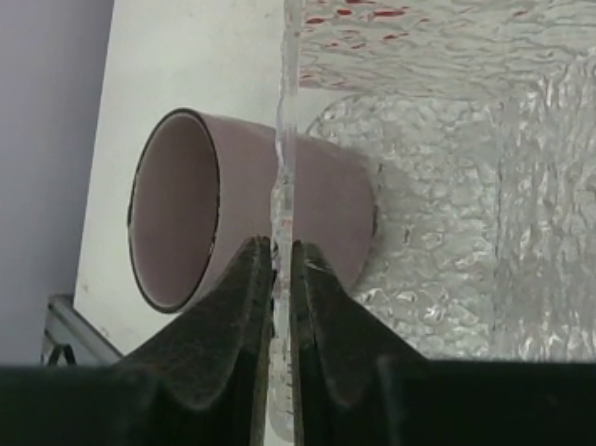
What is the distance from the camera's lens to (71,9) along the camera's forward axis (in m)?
0.67

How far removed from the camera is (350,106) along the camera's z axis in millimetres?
328

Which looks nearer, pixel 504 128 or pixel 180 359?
pixel 180 359

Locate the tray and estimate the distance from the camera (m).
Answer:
(482, 109), 0.259 m

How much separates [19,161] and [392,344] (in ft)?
2.15

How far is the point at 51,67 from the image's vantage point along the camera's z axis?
66.7 centimetres

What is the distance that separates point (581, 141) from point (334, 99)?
14.7 cm

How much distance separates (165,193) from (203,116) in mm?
66

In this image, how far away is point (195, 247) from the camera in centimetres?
32.8

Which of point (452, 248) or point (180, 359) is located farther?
point (452, 248)

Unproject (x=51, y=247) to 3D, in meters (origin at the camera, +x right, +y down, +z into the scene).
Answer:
(-0.262, 0.025, 0.703)

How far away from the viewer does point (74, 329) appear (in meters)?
0.64

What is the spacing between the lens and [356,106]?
0.32m

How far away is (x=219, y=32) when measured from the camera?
452 mm

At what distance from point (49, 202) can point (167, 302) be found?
0.46m

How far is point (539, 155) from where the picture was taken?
231mm

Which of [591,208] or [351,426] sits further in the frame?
[591,208]

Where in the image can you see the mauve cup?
[205, 207]

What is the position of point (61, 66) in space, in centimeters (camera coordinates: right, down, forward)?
(-24.5, -16.3, 67.2)
